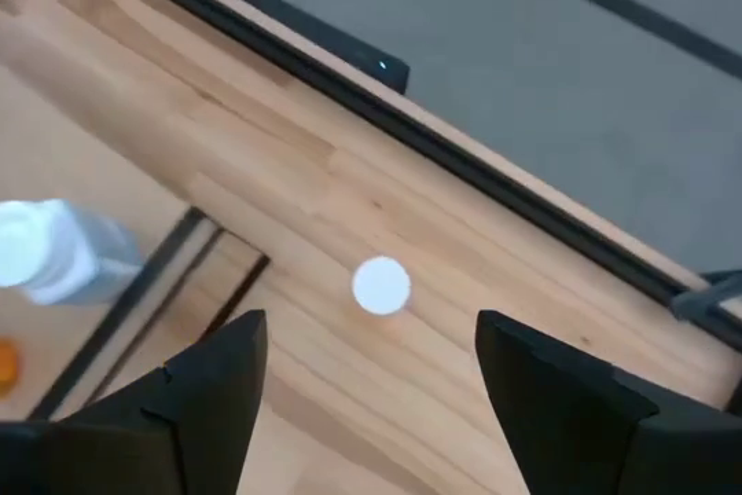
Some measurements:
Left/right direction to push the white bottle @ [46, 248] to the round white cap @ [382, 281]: right.
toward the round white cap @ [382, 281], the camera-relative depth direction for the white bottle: farther
